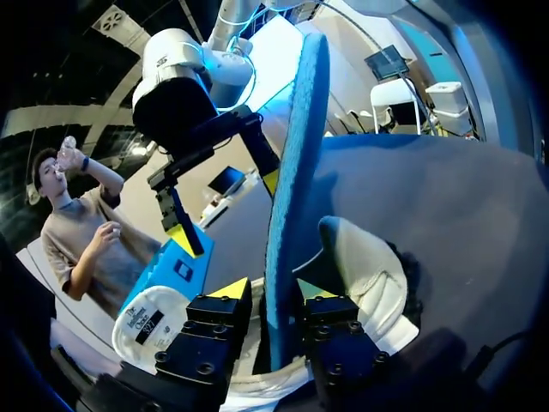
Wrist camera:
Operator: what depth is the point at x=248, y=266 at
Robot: 14.8in
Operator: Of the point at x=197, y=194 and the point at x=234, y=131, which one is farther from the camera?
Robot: The point at x=197, y=194
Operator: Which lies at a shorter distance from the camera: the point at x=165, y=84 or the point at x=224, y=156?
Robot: The point at x=165, y=84
